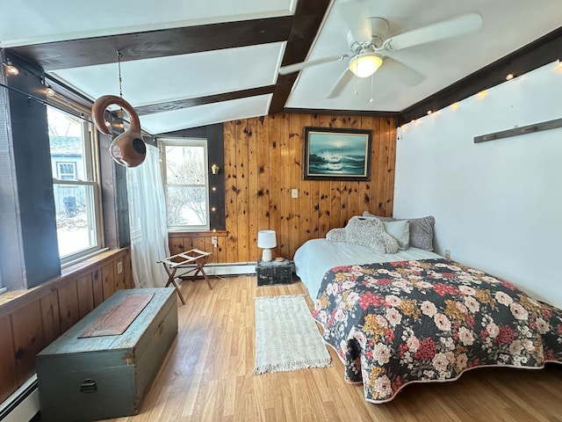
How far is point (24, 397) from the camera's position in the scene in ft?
4.30

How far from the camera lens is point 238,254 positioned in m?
3.57

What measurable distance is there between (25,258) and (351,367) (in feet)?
6.91

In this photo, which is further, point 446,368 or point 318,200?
point 318,200

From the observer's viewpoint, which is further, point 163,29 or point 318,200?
point 318,200

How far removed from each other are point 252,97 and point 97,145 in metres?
1.58

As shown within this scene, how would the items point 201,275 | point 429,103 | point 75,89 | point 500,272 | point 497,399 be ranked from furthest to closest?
point 201,275 > point 429,103 > point 500,272 > point 75,89 > point 497,399

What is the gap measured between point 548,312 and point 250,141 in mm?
3361

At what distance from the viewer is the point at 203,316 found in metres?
2.47

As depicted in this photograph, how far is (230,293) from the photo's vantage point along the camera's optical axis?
9.90 feet

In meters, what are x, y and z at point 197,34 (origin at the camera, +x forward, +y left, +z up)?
(1.36, 0.48, 1.01)

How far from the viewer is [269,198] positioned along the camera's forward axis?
3533mm

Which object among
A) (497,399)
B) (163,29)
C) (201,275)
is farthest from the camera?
(201,275)

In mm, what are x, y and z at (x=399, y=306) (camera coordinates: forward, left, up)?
(1530, -763, -616)

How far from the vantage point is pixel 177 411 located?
56.4 inches

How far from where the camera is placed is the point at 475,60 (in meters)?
2.08

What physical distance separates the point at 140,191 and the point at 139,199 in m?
0.10

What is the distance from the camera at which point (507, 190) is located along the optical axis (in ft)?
6.91

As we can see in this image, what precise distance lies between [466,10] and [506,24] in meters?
0.41

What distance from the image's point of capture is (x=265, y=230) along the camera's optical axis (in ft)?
11.3

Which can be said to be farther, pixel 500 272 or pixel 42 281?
pixel 500 272

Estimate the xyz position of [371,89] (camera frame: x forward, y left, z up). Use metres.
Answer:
(2.61, -0.99, 1.34)

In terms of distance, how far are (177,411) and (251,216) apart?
2.40m
